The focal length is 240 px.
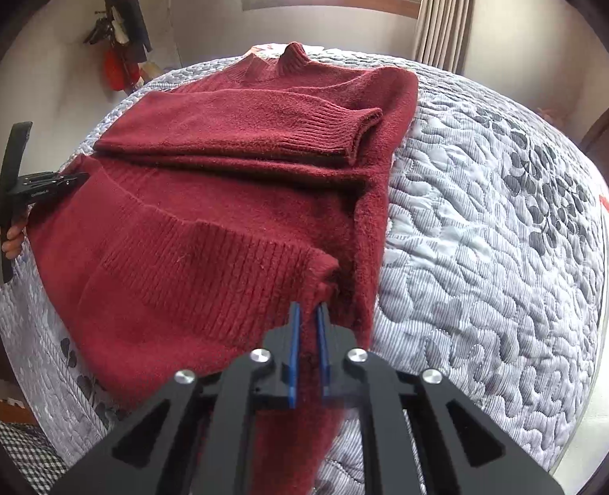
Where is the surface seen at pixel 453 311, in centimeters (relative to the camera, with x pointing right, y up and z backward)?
(9.5, -4.1, -13.0)

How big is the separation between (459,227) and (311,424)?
6.41 inches

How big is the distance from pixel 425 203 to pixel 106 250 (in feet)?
0.86

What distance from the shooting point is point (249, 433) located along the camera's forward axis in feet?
0.15

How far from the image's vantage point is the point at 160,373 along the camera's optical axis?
0.364ft

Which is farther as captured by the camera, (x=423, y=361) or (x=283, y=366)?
(x=423, y=361)

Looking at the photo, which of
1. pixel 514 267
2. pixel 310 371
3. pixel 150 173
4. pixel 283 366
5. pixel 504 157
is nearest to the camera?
pixel 283 366

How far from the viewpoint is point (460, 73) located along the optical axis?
1.00 meters

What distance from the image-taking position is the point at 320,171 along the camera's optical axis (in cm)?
17.4

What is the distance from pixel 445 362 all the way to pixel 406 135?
195 mm

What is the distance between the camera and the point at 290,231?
16.2 cm

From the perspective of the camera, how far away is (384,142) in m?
0.17

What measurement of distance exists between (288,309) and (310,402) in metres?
0.05

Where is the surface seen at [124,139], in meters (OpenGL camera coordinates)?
(-0.251, 0.151, -0.244)

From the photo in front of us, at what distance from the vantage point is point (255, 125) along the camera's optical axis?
21.7 centimetres

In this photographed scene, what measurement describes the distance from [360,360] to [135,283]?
0.520ft

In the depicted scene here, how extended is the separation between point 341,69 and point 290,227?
23.4 cm

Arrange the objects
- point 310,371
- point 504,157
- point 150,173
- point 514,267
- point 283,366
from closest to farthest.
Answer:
point 283,366
point 310,371
point 514,267
point 504,157
point 150,173

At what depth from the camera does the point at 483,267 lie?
0.458 ft

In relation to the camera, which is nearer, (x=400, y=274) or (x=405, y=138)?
(x=400, y=274)

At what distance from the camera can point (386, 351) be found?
126mm

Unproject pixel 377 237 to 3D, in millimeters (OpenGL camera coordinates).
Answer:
(45, 6, -144)

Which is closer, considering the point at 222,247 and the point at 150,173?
the point at 222,247
